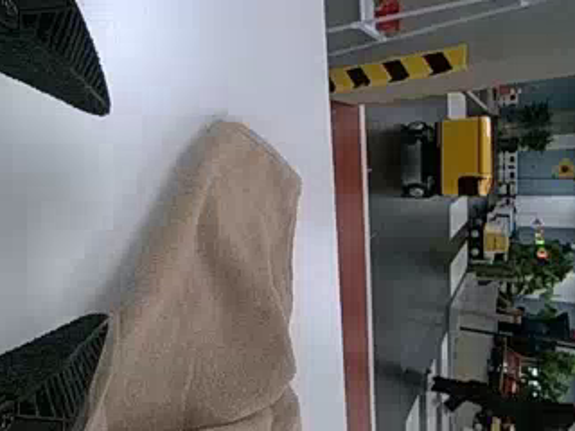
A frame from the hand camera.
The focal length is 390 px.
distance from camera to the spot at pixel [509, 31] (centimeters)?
162.4 centimeters
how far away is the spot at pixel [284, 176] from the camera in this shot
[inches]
17.3 inches
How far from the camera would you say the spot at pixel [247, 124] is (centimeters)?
40.0 centimeters
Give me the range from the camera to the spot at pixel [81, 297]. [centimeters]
25.2 centimeters
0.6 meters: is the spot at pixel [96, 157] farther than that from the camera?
no
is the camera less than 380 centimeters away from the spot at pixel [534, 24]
yes
